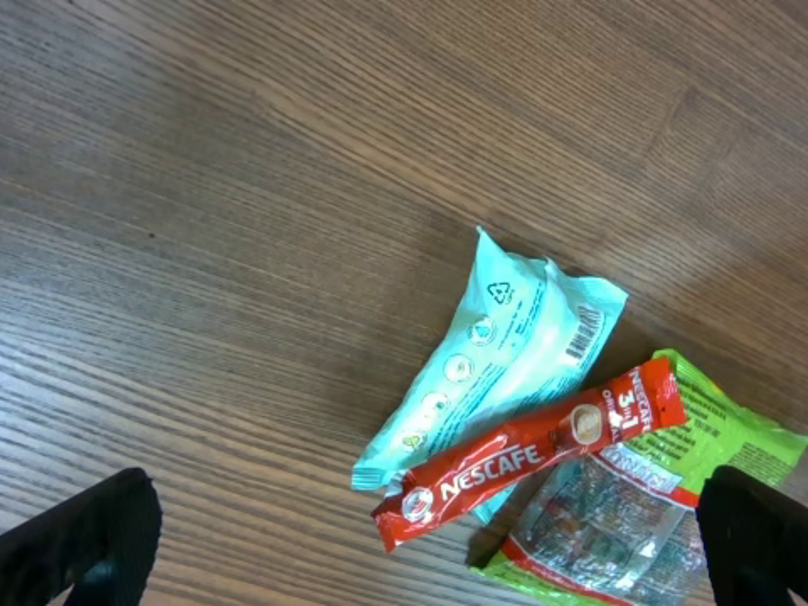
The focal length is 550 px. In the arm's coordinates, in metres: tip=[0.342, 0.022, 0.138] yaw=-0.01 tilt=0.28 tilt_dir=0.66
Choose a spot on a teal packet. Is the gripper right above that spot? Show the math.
Teal packet: at (537, 317)
Going straight down, the gripper lands at: (351, 285)
Error right in the image: about 0.074 m
Error up in the image: about -0.009 m
Image right, in the arm's axes = (cos(yaw), sin(yaw)) = (cos(-0.01), sin(-0.01)) = (1.000, -0.010)
Image up, in the arm's axes = (-sin(yaw), cos(yaw)) = (0.010, 1.000)
Move = error right * image right + error up * image up = 0.074 * (1.000, -0.010) + (-0.009) * (0.010, 1.000) = (0.074, -0.010) m
Target = tip + move = (0.342, 0.022) + (0.074, -0.010) = (0.416, 0.012) m
Length of the move = sqrt(0.074^2 + (-0.010)^2) = 0.075 m
Lined up (within 0.02 m)? 0.075 >= 0.02, so no
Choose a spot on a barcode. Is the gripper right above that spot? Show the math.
Barcode: at (590, 317)
Going straight down, the gripper lands at: (351, 285)
Error right in the image: about 0.102 m
Error up in the image: about -0.013 m
Image right, in the arm's axes = (cos(yaw), sin(yaw)) = (cos(-0.01), sin(-0.01)) = (1.000, -0.010)
Image up, in the arm's axes = (-sin(yaw), cos(yaw)) = (0.010, 1.000)
Move = error right * image right + error up * image up = 0.102 * (1.000, -0.010) + (-0.013) * (0.010, 1.000) = (0.102, -0.014) m
Target = tip + move = (0.342, 0.022) + (0.102, -0.014) = (0.444, 0.008) m
Length of the move = sqrt(0.102^2 + (-0.014)^2) = 0.103 m
Lined up (within 0.02 m)? 0.103 >= 0.02, so no
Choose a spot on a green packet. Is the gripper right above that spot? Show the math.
Green packet: at (601, 547)
Going straight down, the gripper lands at: (351, 285)
Error right in the image: about 0.126 m
Error up in the image: about -0.145 m
Image right, in the arm's axes = (cos(yaw), sin(yaw)) = (cos(-0.01), sin(-0.01)) = (1.000, -0.010)
Image up, in the arm's axes = (-sin(yaw), cos(yaw)) = (0.010, 1.000)
Move = error right * image right + error up * image up = 0.126 * (1.000, -0.010) + (-0.145) * (0.010, 1.000) = (0.125, -0.146) m
Target = tip + move = (0.342, 0.022) + (0.125, -0.146) = (0.467, -0.124) m
Length of the move = sqrt(0.125^2 + (-0.146)^2) = 0.192 m
Lined up (within 0.02 m)? 0.192 >= 0.02, so no
